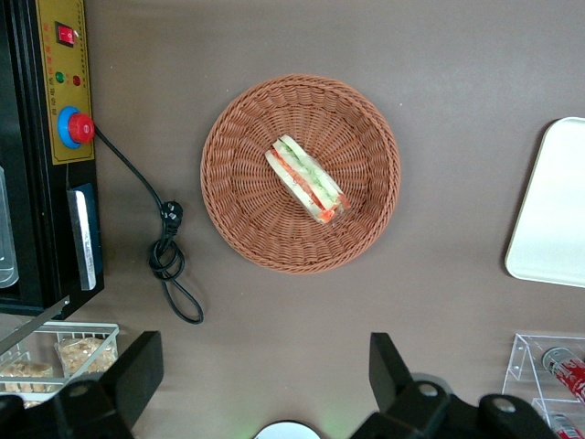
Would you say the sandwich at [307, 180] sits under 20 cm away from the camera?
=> no
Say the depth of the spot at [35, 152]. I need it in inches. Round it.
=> roughly 17 in
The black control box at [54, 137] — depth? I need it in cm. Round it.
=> roughly 46 cm
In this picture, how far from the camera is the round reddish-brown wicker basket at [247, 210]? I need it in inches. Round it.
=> roughly 23 in
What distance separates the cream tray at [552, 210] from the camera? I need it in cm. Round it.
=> roughly 57 cm
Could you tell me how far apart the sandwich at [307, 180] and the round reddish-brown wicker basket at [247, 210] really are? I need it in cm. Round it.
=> roughly 14 cm
